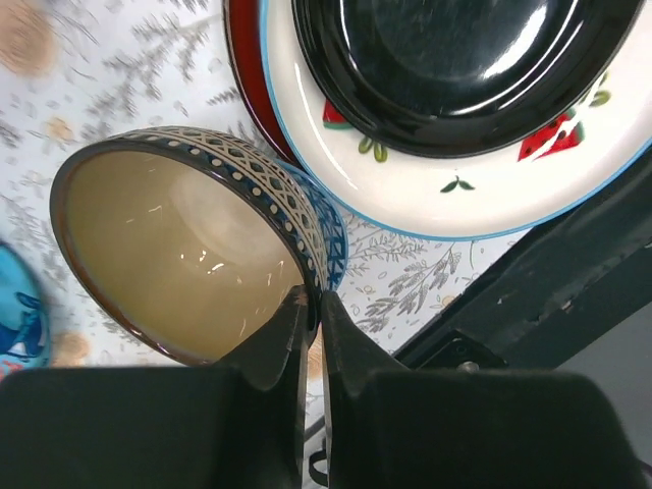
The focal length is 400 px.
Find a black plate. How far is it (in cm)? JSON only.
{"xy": [440, 78], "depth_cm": 19.8}
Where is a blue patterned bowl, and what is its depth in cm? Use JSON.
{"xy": [283, 201], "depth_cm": 13.6}
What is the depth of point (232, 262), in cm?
19.7
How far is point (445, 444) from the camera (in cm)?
3.0
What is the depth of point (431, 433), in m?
0.03
